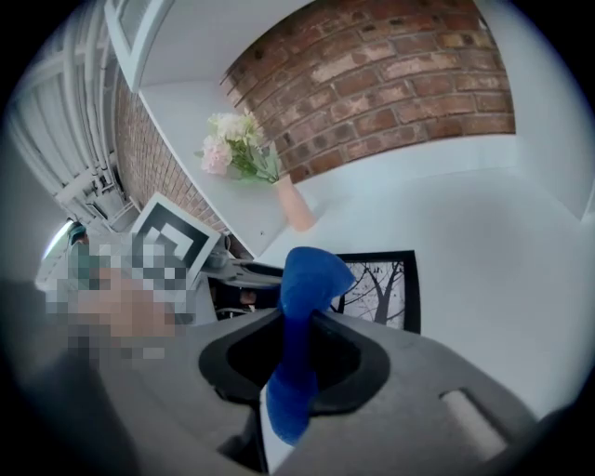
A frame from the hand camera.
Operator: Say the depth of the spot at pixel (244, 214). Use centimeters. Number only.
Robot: 32.4
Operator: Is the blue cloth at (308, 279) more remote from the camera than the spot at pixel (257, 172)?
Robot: no
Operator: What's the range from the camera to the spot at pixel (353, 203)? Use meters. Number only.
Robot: 0.323
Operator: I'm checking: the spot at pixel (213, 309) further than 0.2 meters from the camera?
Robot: no
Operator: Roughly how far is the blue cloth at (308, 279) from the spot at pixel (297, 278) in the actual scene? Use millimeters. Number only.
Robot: 8
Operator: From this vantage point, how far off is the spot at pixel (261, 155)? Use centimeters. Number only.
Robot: 24.4
